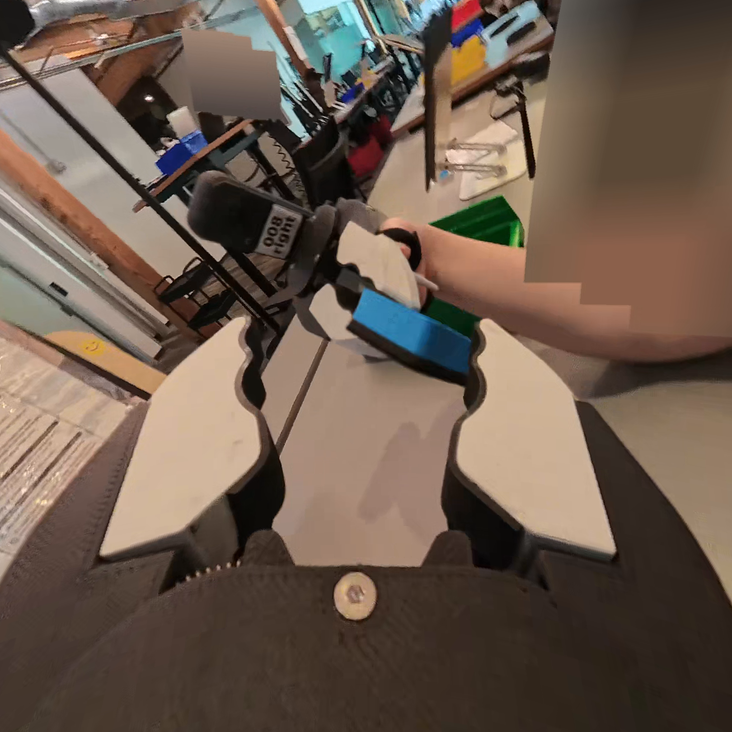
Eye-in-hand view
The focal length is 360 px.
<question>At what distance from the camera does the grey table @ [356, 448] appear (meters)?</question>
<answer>Close to 0.516 meters.</answer>
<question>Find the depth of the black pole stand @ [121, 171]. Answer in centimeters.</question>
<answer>It's 168.5 centimeters away.</answer>
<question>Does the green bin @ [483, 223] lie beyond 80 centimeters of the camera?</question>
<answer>no</answer>
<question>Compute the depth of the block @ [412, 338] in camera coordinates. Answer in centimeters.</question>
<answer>Somewhere near 14.7 centimeters.</answer>
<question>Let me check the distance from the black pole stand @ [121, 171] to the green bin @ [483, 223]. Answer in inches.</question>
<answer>approx 74.0 inches</answer>
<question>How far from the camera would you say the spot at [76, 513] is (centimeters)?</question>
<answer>The camera is 6.5 centimeters from the spot at [76, 513].</answer>
